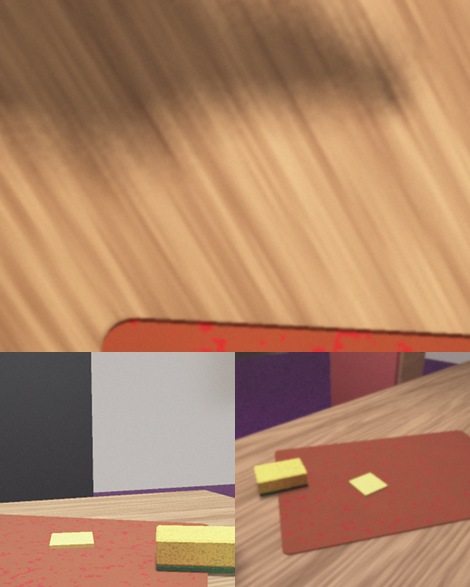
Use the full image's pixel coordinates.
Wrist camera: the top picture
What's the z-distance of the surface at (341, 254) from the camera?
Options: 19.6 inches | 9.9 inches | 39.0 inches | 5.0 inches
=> 9.9 inches
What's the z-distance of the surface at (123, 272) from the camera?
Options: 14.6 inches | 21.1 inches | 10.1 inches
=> 10.1 inches
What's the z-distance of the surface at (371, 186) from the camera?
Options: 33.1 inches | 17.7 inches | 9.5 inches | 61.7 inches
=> 9.5 inches
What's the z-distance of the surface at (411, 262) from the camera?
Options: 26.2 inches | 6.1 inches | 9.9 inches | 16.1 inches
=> 9.9 inches
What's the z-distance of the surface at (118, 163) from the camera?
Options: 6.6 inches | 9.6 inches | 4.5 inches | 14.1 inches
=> 9.6 inches
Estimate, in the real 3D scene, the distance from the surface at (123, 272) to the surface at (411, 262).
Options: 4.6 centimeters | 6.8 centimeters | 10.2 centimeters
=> 10.2 centimeters
